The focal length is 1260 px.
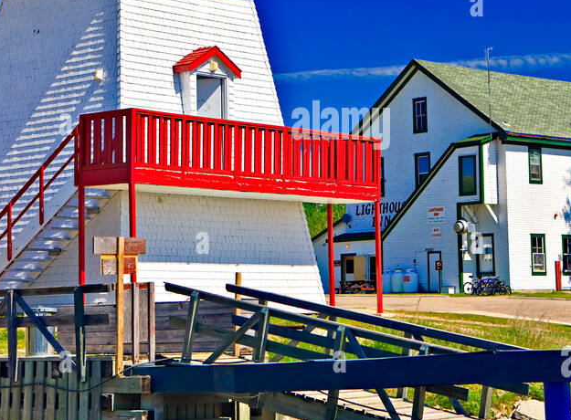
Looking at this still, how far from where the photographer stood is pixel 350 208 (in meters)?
58.0

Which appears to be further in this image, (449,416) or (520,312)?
(520,312)

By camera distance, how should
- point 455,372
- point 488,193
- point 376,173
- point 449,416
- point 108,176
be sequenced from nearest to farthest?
point 455,372 → point 449,416 → point 108,176 → point 376,173 → point 488,193

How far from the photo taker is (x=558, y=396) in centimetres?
1378

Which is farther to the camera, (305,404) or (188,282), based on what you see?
(188,282)

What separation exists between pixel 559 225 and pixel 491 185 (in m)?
3.91

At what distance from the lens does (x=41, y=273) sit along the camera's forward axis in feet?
90.8

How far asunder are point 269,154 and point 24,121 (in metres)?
5.69

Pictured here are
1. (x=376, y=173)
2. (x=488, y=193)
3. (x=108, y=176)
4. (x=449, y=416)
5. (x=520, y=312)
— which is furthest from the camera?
(x=488, y=193)

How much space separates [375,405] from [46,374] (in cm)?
504

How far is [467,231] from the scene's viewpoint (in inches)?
1980

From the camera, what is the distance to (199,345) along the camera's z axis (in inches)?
850

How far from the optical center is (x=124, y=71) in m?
27.3

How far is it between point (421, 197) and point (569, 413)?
3931 cm

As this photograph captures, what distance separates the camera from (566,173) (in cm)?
5295

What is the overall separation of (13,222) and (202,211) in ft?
13.5

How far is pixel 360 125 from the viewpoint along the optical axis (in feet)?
190

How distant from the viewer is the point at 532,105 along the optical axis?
5493 centimetres

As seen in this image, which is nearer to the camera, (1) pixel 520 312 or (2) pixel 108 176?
(2) pixel 108 176

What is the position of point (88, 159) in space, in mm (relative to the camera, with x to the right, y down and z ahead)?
(-4025, -1039, 25978)

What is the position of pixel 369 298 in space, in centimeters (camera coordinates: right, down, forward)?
(264, 277, 3969)

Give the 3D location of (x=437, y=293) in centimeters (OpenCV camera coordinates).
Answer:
(605, 333, 5030)

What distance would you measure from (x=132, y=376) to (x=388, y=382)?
4.49 metres
